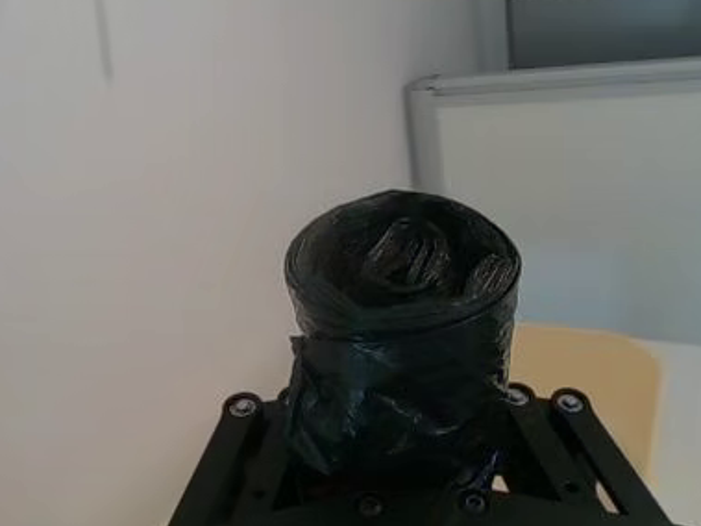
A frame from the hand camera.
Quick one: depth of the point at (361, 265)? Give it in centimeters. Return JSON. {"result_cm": 13.9}
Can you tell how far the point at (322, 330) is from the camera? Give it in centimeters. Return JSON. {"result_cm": 13.1}
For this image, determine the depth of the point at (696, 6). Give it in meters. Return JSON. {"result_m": 0.959}
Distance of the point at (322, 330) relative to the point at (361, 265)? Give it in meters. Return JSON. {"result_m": 0.016}
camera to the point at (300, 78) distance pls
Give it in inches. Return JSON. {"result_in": 24.5}
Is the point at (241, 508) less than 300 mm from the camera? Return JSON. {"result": true}
